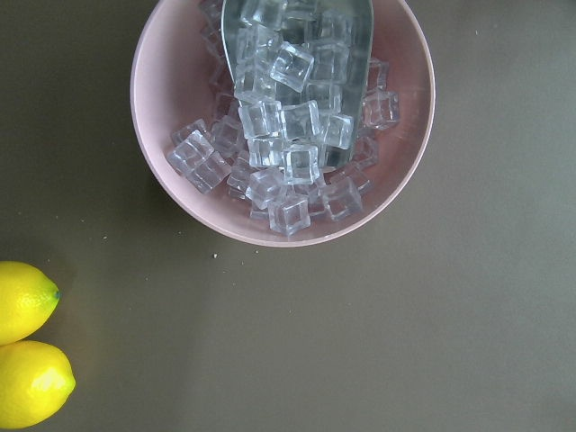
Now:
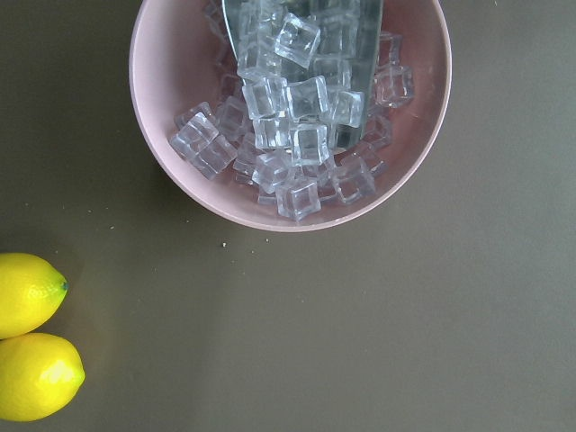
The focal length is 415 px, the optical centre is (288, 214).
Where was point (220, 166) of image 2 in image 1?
[215, 182]
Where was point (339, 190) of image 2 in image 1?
[328, 207]
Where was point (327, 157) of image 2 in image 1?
[317, 176]
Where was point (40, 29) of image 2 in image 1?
[39, 42]
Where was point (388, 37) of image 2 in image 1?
[376, 64]
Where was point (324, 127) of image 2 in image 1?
[315, 148]
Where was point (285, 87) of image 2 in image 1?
[280, 110]
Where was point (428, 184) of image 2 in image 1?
[412, 201]
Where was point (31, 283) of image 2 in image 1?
[24, 291]
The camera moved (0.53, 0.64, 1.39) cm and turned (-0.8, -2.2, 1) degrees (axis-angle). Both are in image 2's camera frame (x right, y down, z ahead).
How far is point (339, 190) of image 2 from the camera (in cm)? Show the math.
In image 1: (328, 207)
Lens distortion: small
With the camera's turn undone = (328, 207) rotated by (0.8, 2.2, -1) degrees = (344, 200)
Parallax in y = 200 − 190 = 10 px
Pixels from centre = 200 − 214 = -14 px
Depth = (focal length × move down − pixels from centre × move ahead) / parallax = (415 × 0.64 − (-14) × 1.39) / 10 = (265.6 − (-19.46)) / 10 = 285.06 / 10 = 28.5 cm
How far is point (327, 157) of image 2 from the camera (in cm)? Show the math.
In image 1: (317, 176)
Lens distortion: small
With the camera's turn undone = (317, 176) rotated by (0.8, 2.2, -1) degrees = (332, 169)
Parallax in y = 169 − 157 = 12 px
Pixels from centre = 169 − 214 = -45 px
Depth = (focal length × move down − pixels from centre × move ahead) / parallax = (415 × 0.64 − (-45) × 1.39) / 12 = (265.6 − (-62.55)) / 12 = 328.15 / 12 = 27.3 cm
